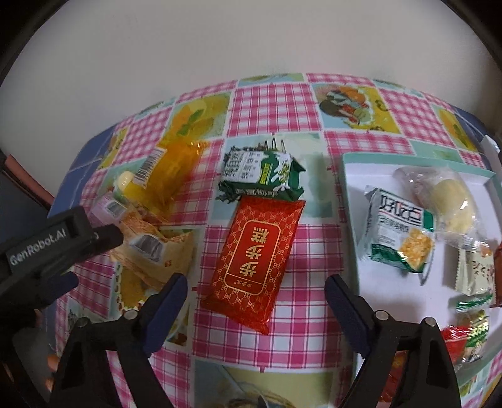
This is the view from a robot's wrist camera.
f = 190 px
The white tray is at a depth of 12 centimetres.
In camera coordinates, the red gold-patterned cake wrapper has a depth of 14 centimetres.
The red gold-patterned cake wrapper measures 5 centimetres across.
